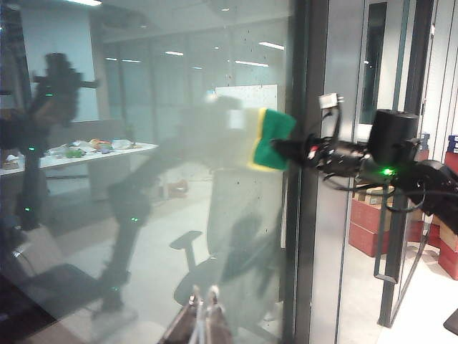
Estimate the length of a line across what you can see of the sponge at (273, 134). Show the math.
Real size ≈ 10.8 cm
Edge pixels: (266, 169), (278, 112)
Apparent size = √((278 − 266)² + (169 − 112)²) = 58 px
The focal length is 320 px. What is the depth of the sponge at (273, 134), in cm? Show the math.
Distance = focal length × real size ÷ apparent size = 320 × 10.8 ÷ 58 = 59.6 cm
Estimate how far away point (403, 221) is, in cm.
172.6
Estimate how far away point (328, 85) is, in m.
0.713
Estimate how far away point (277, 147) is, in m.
0.575
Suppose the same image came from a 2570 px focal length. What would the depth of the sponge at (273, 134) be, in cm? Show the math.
Distance = focal length × real size ÷ apparent size = 2570 × 10.8 ÷ 58 = 478.6 cm
